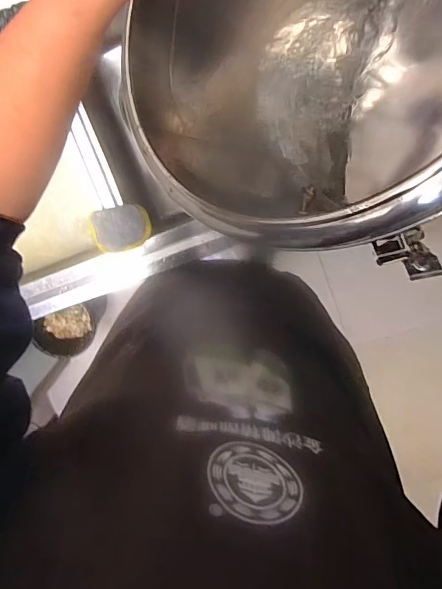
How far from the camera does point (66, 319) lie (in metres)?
1.442

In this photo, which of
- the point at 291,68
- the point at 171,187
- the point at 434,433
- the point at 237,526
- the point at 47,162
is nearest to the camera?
the point at 237,526

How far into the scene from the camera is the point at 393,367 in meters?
1.847

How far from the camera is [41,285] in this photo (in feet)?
2.552

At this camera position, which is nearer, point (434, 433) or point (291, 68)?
point (291, 68)

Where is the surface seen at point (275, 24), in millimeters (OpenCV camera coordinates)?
(77, -389, 547)

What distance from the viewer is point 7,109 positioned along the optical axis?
23.4 centimetres

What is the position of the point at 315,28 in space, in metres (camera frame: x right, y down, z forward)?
(0.136, -0.388, 0.559)

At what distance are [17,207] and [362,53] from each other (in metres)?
0.534

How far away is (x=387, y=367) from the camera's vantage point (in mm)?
1858

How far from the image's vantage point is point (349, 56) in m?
0.569

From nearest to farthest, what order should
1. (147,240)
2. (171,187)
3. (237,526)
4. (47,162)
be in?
1. (237,526)
2. (47,162)
3. (171,187)
4. (147,240)

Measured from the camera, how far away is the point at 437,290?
1.692 m

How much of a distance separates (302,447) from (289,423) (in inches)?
0.97

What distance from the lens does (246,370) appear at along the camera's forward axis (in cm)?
38.5

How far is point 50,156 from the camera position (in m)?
0.280

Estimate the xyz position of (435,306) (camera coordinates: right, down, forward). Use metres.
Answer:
(0.807, 0.018, 1.715)

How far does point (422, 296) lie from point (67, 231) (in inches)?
55.08

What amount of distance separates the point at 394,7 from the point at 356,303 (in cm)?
139.3

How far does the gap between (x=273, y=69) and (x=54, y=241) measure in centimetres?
58.0

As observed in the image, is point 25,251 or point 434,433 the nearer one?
point 25,251

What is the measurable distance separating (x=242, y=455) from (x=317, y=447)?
57 millimetres

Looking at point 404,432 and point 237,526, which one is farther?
point 404,432
